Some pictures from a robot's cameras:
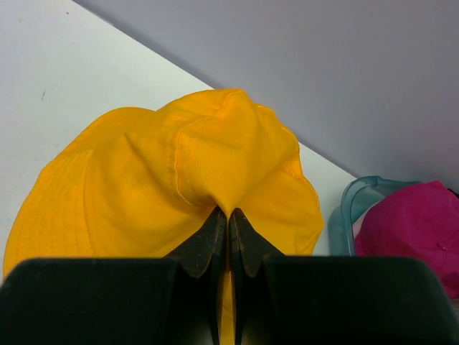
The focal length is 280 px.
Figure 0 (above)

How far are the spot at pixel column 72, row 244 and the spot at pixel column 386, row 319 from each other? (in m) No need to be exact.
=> 0.18 m
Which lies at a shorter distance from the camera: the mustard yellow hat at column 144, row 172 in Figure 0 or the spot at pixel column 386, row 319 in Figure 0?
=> The spot at pixel column 386, row 319 in Figure 0
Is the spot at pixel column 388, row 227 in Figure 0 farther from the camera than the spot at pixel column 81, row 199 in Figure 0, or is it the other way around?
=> The spot at pixel column 388, row 227 in Figure 0
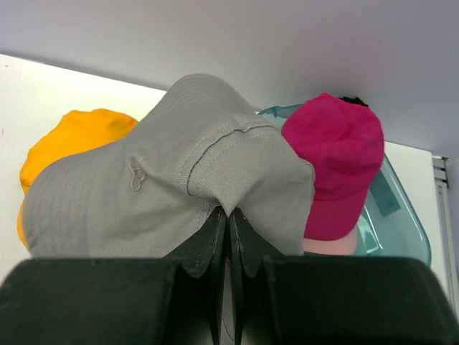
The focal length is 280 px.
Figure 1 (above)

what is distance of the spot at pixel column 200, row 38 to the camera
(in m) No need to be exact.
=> 0.50 m
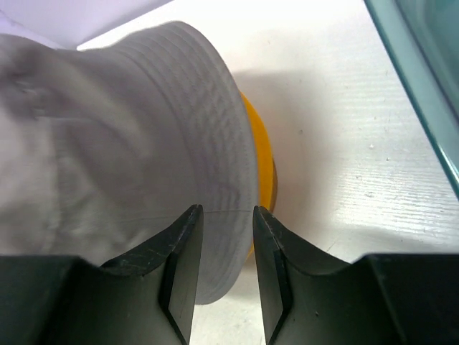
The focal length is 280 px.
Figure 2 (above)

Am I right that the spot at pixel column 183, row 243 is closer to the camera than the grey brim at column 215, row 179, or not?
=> Yes
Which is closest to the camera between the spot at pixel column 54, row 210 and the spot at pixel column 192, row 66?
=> The spot at pixel column 54, row 210
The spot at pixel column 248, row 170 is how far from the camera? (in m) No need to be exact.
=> 0.19 m
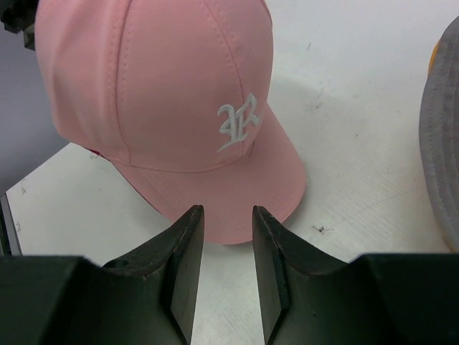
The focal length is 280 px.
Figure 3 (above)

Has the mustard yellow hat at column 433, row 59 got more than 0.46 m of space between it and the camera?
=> No
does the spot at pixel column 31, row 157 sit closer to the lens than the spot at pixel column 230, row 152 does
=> No
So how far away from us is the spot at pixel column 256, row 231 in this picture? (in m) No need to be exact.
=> 0.12 m
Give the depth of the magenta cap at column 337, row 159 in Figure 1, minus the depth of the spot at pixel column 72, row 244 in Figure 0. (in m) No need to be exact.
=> 0.27 m
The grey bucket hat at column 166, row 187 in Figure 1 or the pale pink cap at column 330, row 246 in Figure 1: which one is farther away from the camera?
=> The pale pink cap
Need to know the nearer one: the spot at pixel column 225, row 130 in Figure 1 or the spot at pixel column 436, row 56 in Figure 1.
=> The spot at pixel column 225, row 130 in Figure 1
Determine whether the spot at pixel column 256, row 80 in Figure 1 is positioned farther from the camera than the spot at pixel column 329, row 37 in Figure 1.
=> Yes
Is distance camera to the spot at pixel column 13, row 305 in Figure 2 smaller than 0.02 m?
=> No
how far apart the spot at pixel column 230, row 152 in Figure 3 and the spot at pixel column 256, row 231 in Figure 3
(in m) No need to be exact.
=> 0.10 m
